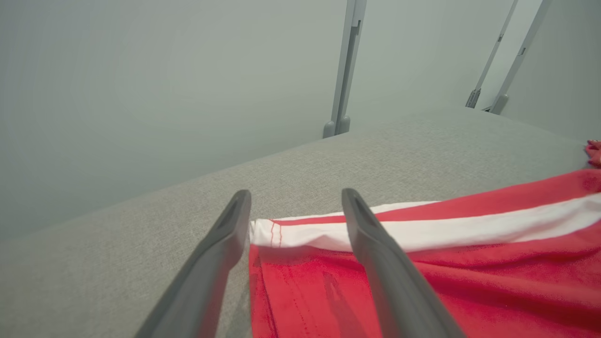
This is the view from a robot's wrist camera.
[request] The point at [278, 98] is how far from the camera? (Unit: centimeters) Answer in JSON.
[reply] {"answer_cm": 53.1}
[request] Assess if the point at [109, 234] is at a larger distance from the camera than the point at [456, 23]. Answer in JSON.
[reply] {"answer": false}
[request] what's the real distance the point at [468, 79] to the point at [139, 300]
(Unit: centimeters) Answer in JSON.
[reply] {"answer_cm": 134.6}
